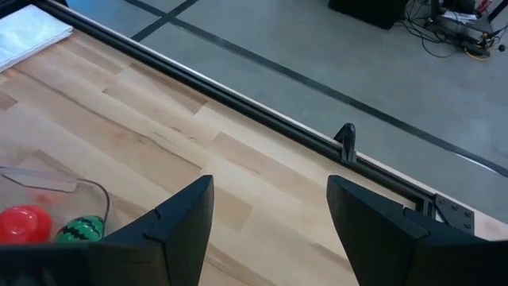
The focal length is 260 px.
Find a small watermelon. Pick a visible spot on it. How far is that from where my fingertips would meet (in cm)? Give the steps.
Where the fingertips would meet: at (278, 185), depth ≈ 10.9 cm
Small watermelon: at (83, 229), depth ≈ 27.4 cm
Ahead = object depth - fingertip depth = 27.4 - 10.9 = 16.5 cm
Right of the fingertips ≈ -19.1 cm
Down from the fingertips ≈ 7.5 cm
Total distance = √(ahead² + right² + down²) = √(16.5² + (-19.1)² + 7.5²) = 26.3 cm
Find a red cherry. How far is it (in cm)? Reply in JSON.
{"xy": [25, 219], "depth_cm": 28.8}
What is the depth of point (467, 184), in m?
1.530
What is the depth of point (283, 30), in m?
2.124
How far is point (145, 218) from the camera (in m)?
0.068
